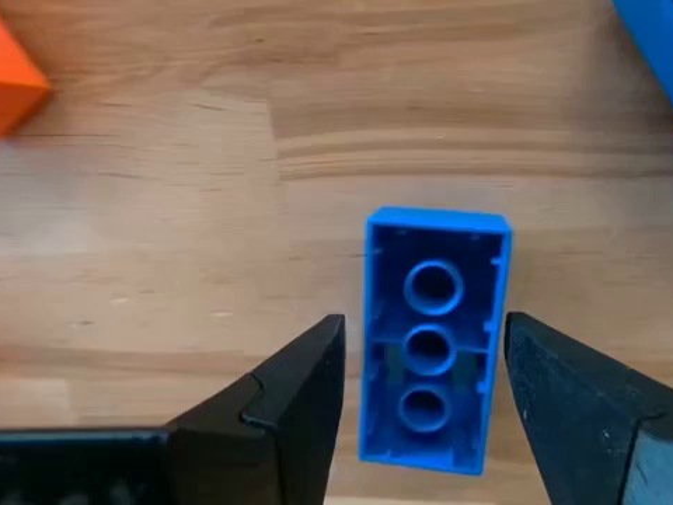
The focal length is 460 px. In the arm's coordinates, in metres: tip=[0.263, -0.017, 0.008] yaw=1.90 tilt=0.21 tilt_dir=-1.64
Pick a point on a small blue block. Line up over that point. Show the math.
Small blue block: at (431, 337)
Spot straight below the gripper: (431, 331)
Offset right in the picture ≈ 0.000 m
Offset up in the picture ≈ -0.001 m
Picture right, in the arm's axes = (cos(yaw), sin(yaw)) = (cos(1.90), sin(1.90)) = (-0.323, 0.946)
Picture up, in the arm's axes = (-sin(yaw), cos(yaw)) = (-0.946, -0.323)
Move = offset right × picture right + offset up × picture up = 0.000 × (-0.323, 0.946) + (-0.001) × (-0.946, -0.323) = (0.001, 0.000) m
Goal = tip + move = (0.263, -0.017) + (0.001, 0.000) = (0.264, -0.017) m
Length of the move = √(0.001² + 0.000²) = 0.001 m
Already lined up (within 0.02 m)? 0.001 < 0.02, so yes
